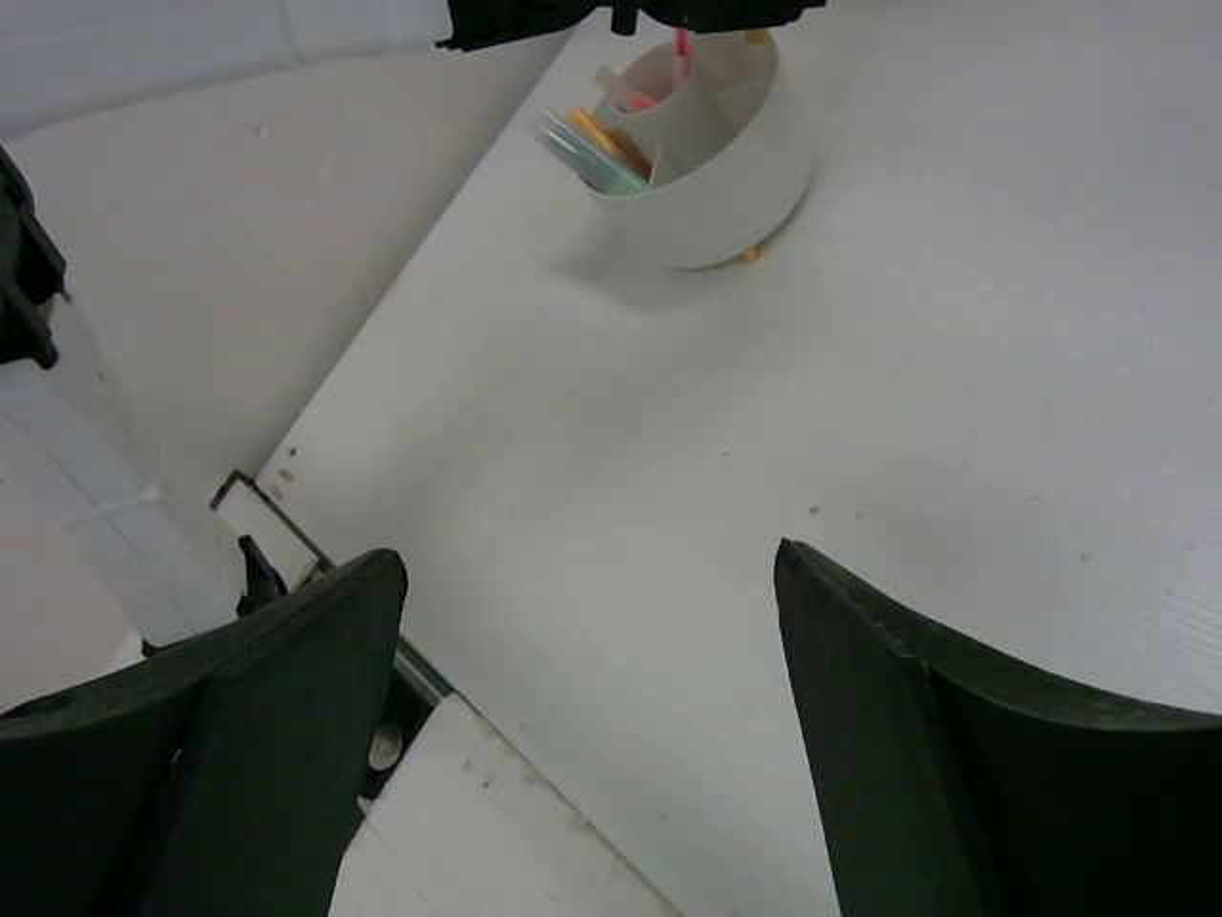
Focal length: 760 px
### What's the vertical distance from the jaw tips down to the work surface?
Roughly 256 mm.

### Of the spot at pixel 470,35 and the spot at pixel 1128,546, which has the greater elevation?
The spot at pixel 470,35.

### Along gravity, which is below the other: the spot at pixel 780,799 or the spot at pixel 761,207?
The spot at pixel 780,799.

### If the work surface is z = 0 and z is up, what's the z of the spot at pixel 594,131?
Roughly 107 mm.

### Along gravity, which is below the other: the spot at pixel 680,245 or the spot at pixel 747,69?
The spot at pixel 680,245.

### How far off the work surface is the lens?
Roughly 373 mm.

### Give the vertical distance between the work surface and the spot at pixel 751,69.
Roughly 93 mm.

